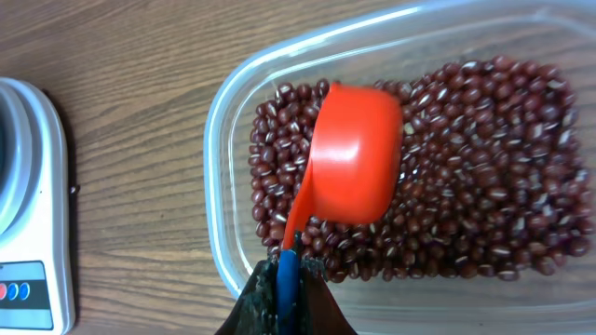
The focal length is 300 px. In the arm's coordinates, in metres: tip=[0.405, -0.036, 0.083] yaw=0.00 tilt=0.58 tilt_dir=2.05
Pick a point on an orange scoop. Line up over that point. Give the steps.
Orange scoop: at (367, 162)
Where the gripper would land: (326, 248)
Error right in the image ≈ 0.021 m
Error up in the image ≈ 0.037 m
Image right, in the arm's axes = (cos(yaw), sin(yaw)) = (cos(0.00), sin(0.00)) = (1.000, 0.000)
Image up, in the arm's axes = (-sin(yaw), cos(yaw)) = (0.000, 1.000)
Move = error right · image right + error up · image up = 0.021 · (1.000, 0.000) + 0.037 · (0.000, 1.000) = (0.021, 0.037) m
Goal = tip + move = (0.405, -0.036) + (0.021, 0.037) = (0.426, 0.001) m
Distance to move = √(0.021² + 0.037²) = 0.043 m
Lined up before the move (within 0.02 m)? 0.043 ≥ 0.02, so no
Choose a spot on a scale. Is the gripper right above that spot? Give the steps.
Scale: at (35, 285)
Where the gripper would land: (326, 248)
Error right in the image ≈ -0.238 m
Error up in the image ≈ -0.049 m
Image right, in the arm's axes = (cos(yaw), sin(yaw)) = (cos(0.00), sin(0.00)) = (1.000, 0.000)
Image up, in the arm's axes = (-sin(yaw), cos(yaw)) = (0.000, 1.000)
Move = error right · image right + error up · image up = -0.238 · (1.000, 0.000) + (-0.049) · (0.000, 1.000) = (-0.238, -0.049) m
Goal = tip + move = (0.405, -0.036) + (-0.238, -0.049) = (0.167, -0.085) m
Distance to move = √((-0.238)² + (-0.049)²) = 0.243 m
Lined up (within 0.02 m)? 0.243 ≥ 0.02, so no
